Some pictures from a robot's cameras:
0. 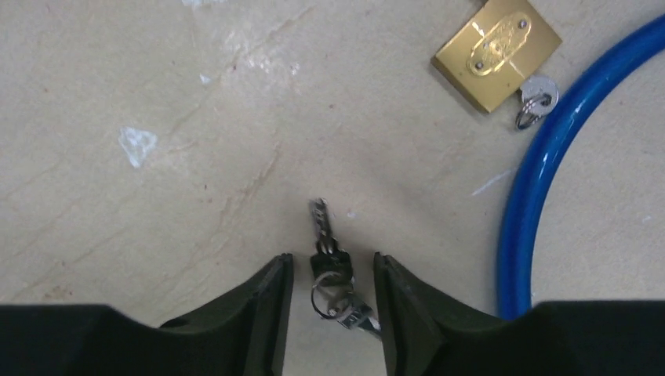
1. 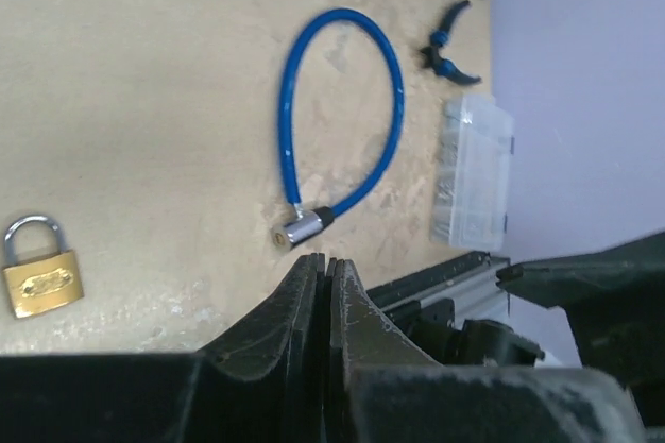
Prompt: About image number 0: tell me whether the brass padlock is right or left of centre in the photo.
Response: right

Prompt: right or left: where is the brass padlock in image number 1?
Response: left

